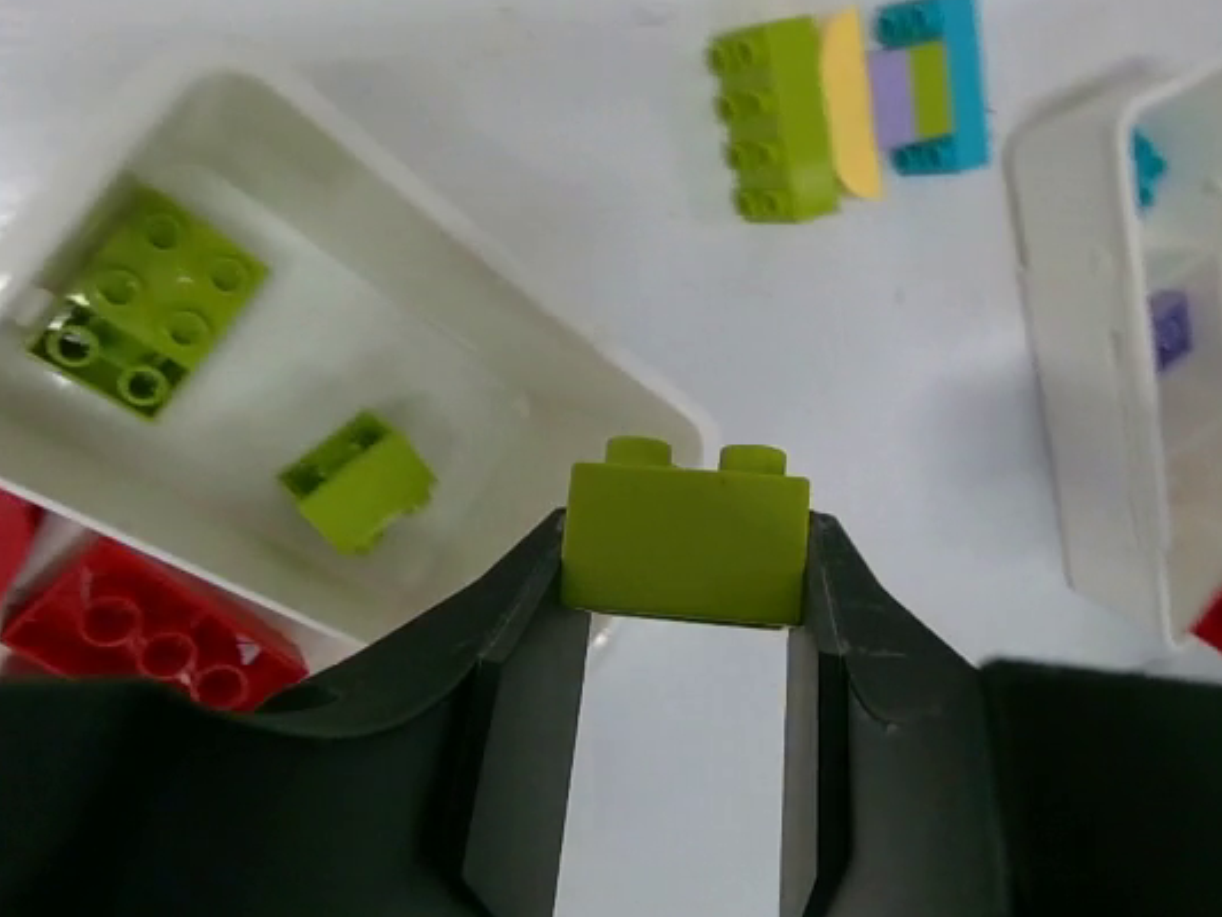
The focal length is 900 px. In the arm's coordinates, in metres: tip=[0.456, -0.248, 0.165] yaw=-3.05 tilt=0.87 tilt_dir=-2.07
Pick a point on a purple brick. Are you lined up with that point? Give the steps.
Purple brick: pixel (895, 118)
Spot straight below the gripper: (415, 409)
Gap right in the picture ≈ 0.160 m
Gap up in the picture ≈ 0.093 m
Picture right, in the arm's axes = (cos(yaw), sin(yaw)) = (cos(-3.05), sin(-3.05)) = (-0.996, -0.091)
Picture up, in the arm's axes = (-sin(yaw), cos(yaw)) = (0.091, -0.996)
Move = gap right * picture right + gap up * picture up = 0.160 * (-0.996, -0.091) + 0.093 * (0.091, -0.996) = (-0.151, -0.107) m
Target = tip + move = (0.456, -0.248) + (-0.151, -0.107) = (0.305, -0.355) m
Length of the move = sqrt((-0.151)^2 + (-0.107)^2) = 0.185 m
Lined up (within 0.02 m)? 0.185 >= 0.02, so no
